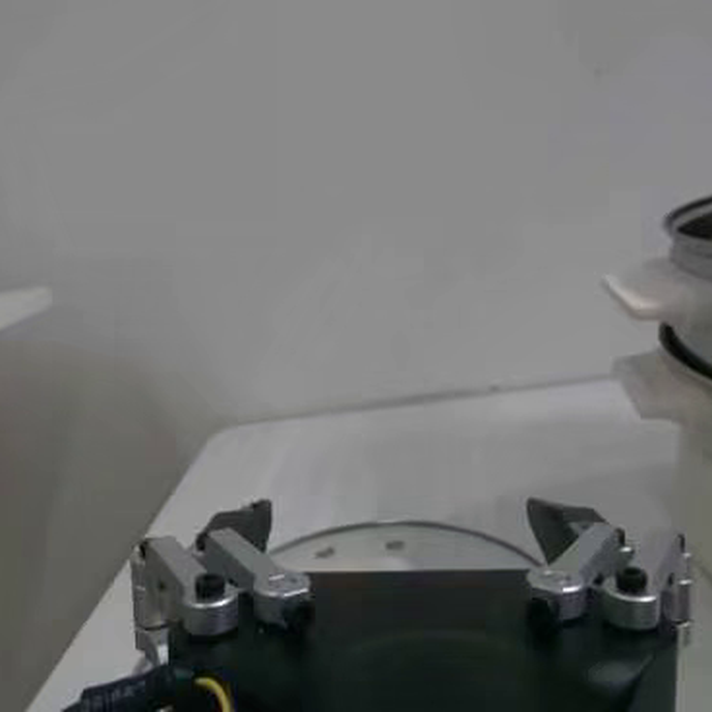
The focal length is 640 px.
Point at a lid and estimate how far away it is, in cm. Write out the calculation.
Pixel: (376, 544)
Edges: (279, 545), (515, 545)
Size in the image = 515 - 279 = 236 px
True size: about 18.4 cm
Distance = focal length * true size / size in the image = 640 * 18.4 / 236 = 49.9 cm
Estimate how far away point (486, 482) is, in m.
0.556
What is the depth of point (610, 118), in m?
0.639
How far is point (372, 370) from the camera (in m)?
0.742
